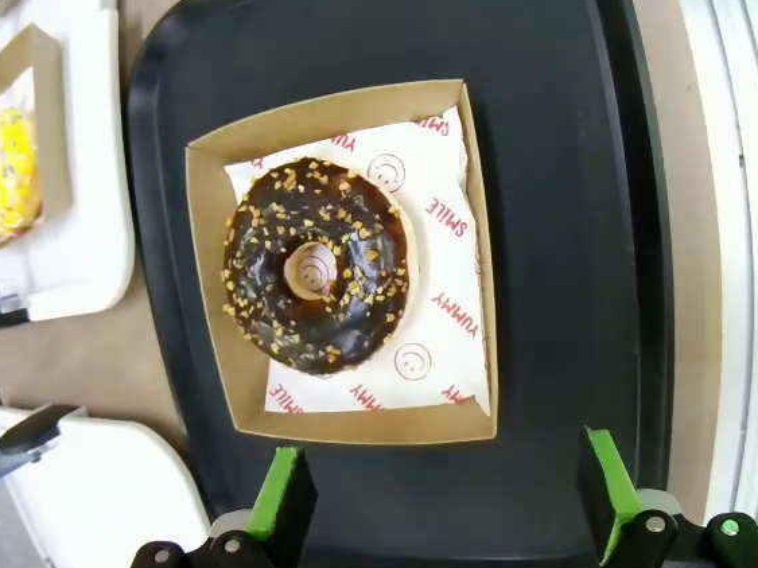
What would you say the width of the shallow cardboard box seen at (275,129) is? ~5.3 in.
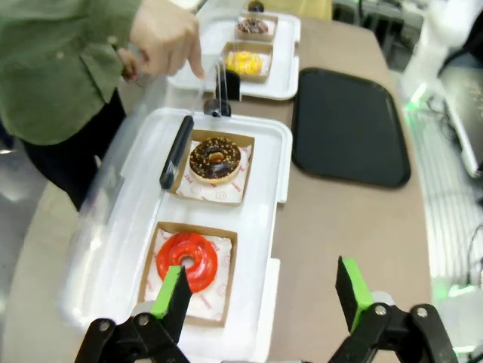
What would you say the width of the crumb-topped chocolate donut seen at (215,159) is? ~3.6 in.
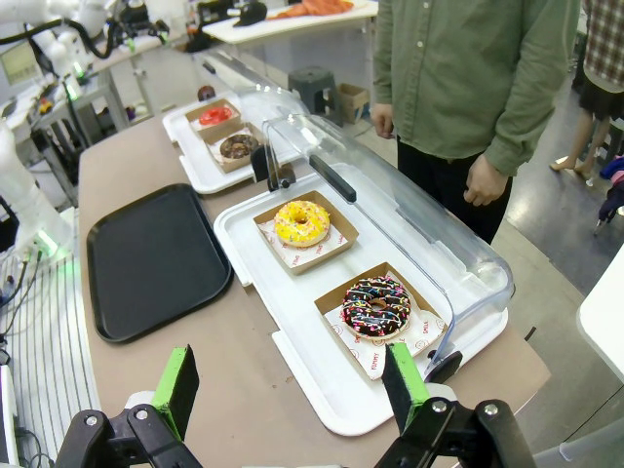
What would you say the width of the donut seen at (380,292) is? ~3.6 in.
